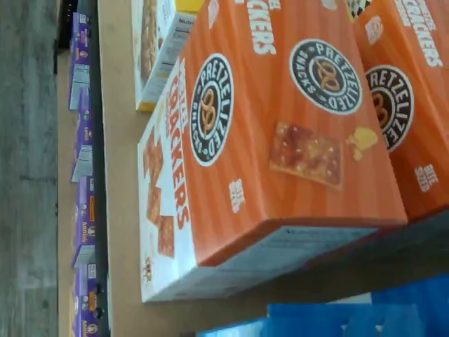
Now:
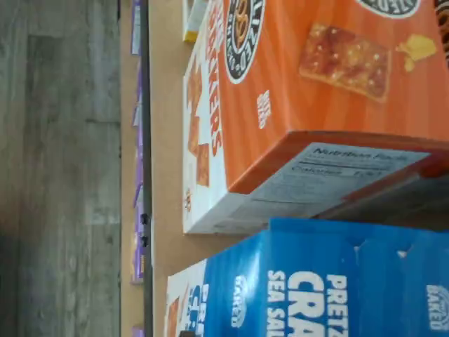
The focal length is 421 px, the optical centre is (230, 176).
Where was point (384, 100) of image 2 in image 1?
[340, 187]
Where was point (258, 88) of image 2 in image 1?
[229, 175]
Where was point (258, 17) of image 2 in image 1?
[227, 113]
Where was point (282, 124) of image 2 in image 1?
[257, 211]
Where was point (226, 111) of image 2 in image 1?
[193, 189]
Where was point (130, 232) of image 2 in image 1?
[69, 294]
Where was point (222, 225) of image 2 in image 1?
[184, 292]
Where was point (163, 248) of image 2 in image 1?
[121, 319]
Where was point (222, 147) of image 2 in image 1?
[190, 222]
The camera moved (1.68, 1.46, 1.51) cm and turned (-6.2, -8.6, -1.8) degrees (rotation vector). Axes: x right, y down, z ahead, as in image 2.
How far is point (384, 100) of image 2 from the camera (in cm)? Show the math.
Match in image 1: (340, 187)
Lens distortion: small
Without the rotation = (340, 187) rotated by (6.2, 8.6, 1.8) degrees = (412, 145)
Shift in y = 145 - 100 = 45 px
Pixels from centre = 145 - 176 = -31 px
Depth = (focal length × move down - pixels from centre × move ahead) / shift = (421 × 1.46 - (-31) × 1.51) / 45 = (614.66 - (-46.81)) / 45 = 661.47 / 45 = 14.7 cm
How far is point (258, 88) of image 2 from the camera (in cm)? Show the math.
Match in image 1: (229, 175)
Lens distortion: small
Without the rotation = (229, 175) rotated by (6.2, 8.6, 1.8) degrees = (294, 130)
Shift in y = 130 - 88 = 42 px
Pixels from centre = 130 - 176 = -46 px
Depth = (focal length × move down - pixels from centre × move ahead) / shift = (421 × 1.46 - (-46) × 1.51) / 42 = (614.66 - (-69.46)) / 42 = 684.12 / 42 = 16.3 cm
